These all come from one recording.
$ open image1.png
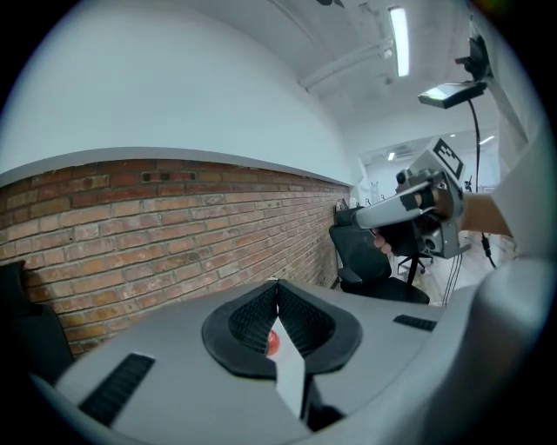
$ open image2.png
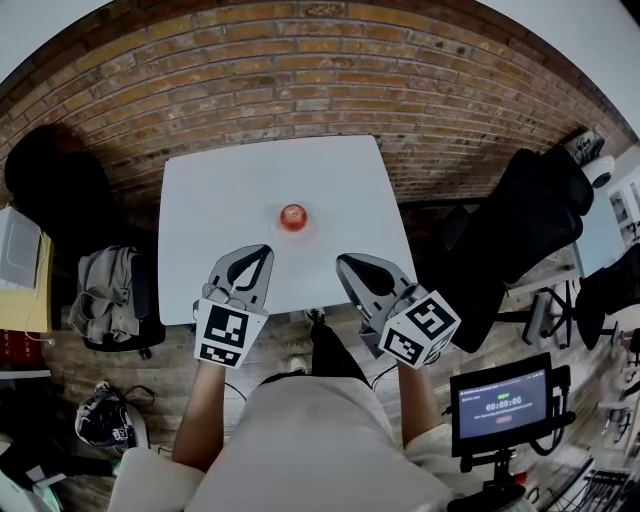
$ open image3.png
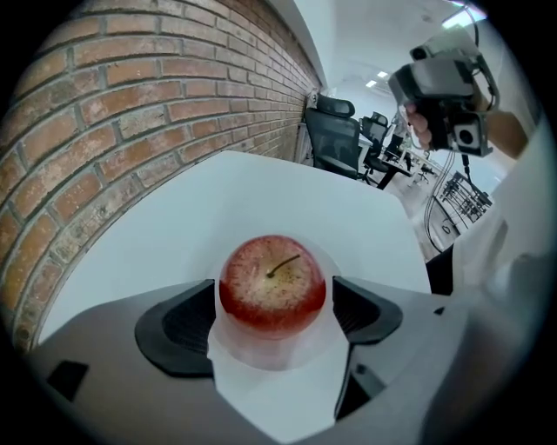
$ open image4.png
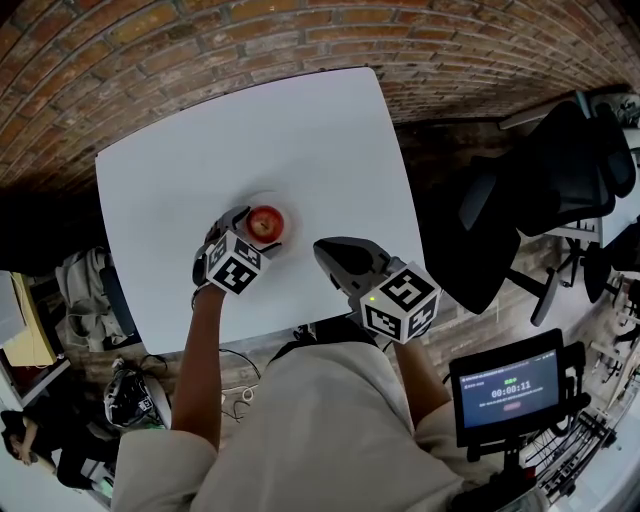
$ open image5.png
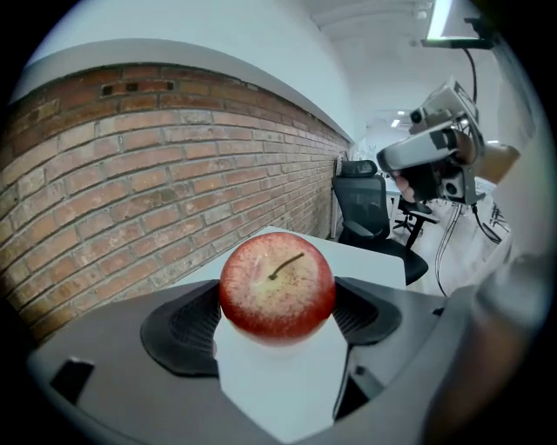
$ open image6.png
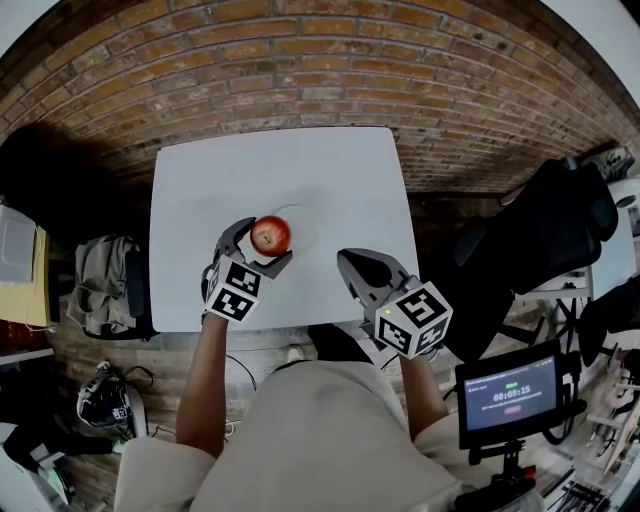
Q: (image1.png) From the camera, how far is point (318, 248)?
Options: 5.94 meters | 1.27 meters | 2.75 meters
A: 1.27 meters
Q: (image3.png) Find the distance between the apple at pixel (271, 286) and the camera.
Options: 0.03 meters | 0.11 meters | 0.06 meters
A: 0.06 meters
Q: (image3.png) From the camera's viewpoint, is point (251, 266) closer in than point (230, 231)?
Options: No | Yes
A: Yes
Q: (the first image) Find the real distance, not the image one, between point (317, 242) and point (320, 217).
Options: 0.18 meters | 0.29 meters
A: 0.29 meters
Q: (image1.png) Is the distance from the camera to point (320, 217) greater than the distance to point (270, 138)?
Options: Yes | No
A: Yes
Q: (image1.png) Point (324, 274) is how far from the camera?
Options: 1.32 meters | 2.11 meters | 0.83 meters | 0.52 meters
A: 1.32 meters
